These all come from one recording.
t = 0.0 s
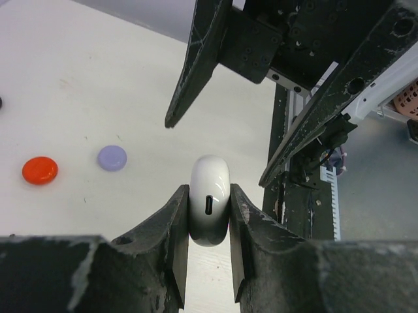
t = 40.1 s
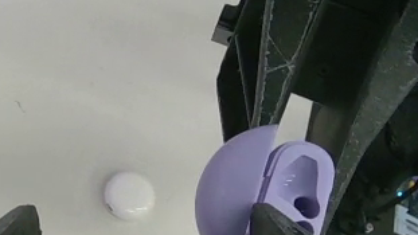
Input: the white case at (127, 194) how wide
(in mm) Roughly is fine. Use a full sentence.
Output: Width-wise, the white case at (127, 194) comes in at 50 mm.
